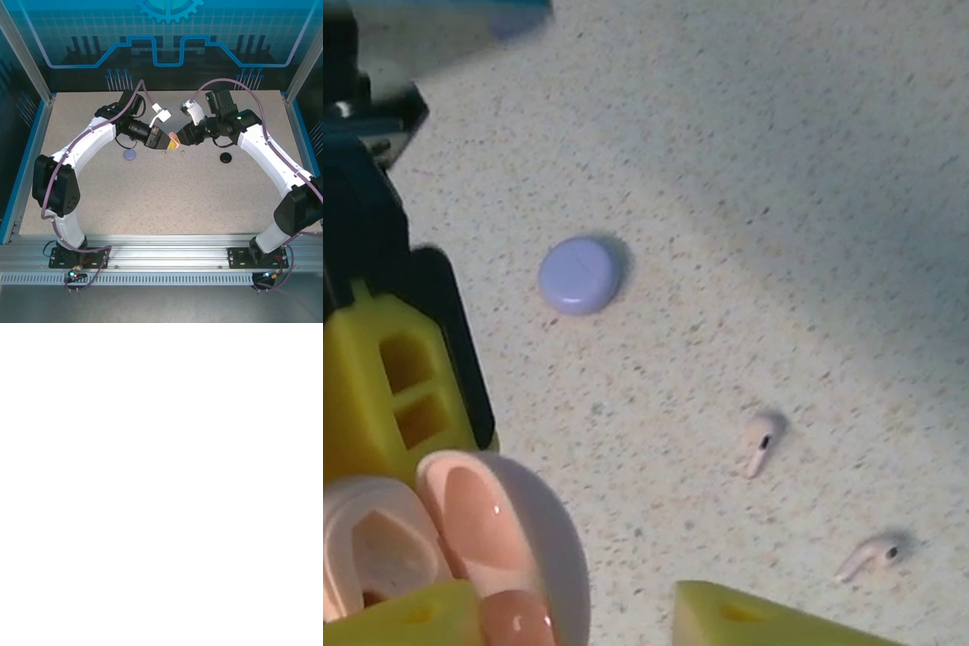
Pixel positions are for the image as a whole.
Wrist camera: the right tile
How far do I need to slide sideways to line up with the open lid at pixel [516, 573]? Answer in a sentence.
It comes to 0.9cm left.
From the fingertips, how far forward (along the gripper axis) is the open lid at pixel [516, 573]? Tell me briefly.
0.9cm forward.
